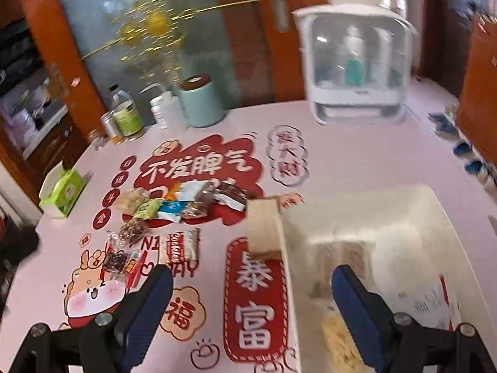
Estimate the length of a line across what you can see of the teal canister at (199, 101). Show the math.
True size ≈ 11.0 cm
Opposite edges: (182, 108), (219, 94)
Size in the image = sqrt((219 - 182)^2 + (108 - 94)^2) = 40 px
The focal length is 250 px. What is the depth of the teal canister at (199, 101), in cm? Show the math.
Distance = focal length * true size / size in the image = 250 * 11.0 / 40 = 68.8 cm
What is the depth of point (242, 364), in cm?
28.6
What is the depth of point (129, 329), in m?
0.071
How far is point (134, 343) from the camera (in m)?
0.071
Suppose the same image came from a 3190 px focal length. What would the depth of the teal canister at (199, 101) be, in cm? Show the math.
Distance = focal length * true size / size in the image = 3190 * 11.0 / 40 = 877.2 cm
